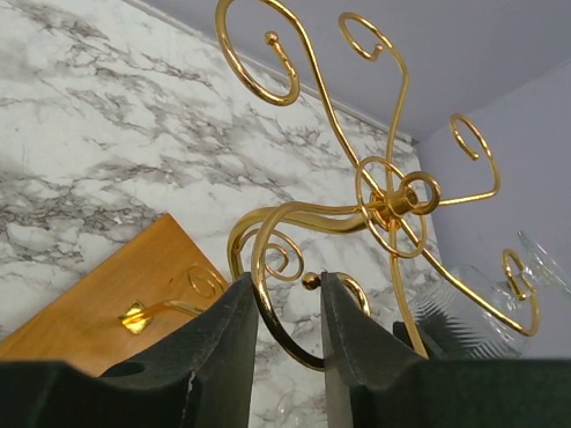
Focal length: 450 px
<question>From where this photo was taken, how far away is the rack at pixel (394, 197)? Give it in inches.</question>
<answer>9.0 inches or so.</answer>
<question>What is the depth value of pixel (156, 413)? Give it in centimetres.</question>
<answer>It's 5.2 centimetres away.</answer>
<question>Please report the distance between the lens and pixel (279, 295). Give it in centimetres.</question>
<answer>58.4 centimetres from the camera.</answer>
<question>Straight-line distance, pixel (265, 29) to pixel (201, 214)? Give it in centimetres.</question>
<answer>Close to 31.7 centimetres.</answer>
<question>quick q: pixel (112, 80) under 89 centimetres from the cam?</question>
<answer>yes</answer>
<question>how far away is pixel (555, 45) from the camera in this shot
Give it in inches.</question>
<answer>About 30.2 inches.</answer>
